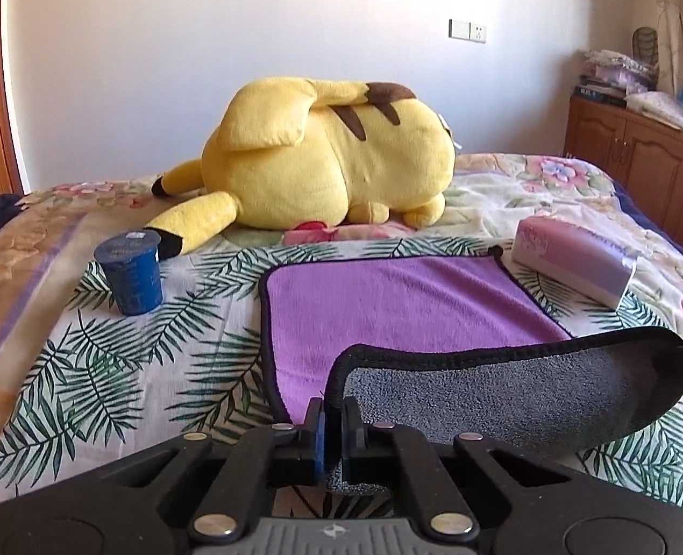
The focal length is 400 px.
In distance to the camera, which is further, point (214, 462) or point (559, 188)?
point (559, 188)

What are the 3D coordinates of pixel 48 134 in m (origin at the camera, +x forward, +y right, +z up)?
(1.257, -1.206, 0.631)

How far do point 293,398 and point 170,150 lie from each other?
1.46m

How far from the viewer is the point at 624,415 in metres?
0.19

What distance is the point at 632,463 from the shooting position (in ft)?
0.69

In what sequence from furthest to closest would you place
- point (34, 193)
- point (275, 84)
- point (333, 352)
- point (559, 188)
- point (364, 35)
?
point (364, 35) > point (559, 188) > point (34, 193) > point (275, 84) > point (333, 352)

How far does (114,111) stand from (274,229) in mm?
1244

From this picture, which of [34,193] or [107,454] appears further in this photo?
[34,193]

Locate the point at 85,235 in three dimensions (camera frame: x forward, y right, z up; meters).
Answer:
(0.516, -0.386, 0.072)

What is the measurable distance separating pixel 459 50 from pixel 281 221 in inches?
53.09

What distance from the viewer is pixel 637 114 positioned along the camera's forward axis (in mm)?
1167

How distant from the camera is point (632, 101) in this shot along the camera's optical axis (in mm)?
1188

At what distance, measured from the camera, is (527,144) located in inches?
65.05

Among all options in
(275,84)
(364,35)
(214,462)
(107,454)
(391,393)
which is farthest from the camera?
(364,35)

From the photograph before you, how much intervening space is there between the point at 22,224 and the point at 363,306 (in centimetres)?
58.0

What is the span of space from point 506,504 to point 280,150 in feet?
1.65

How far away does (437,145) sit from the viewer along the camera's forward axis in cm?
56.3

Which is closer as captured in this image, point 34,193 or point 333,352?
point 333,352

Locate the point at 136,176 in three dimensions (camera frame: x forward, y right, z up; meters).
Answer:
(1.450, -0.831, 0.430)

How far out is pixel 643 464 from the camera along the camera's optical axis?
208 millimetres

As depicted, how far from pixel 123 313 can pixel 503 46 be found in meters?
1.73

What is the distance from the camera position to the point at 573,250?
1.332 ft

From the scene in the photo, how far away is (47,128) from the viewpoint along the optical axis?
1243 millimetres
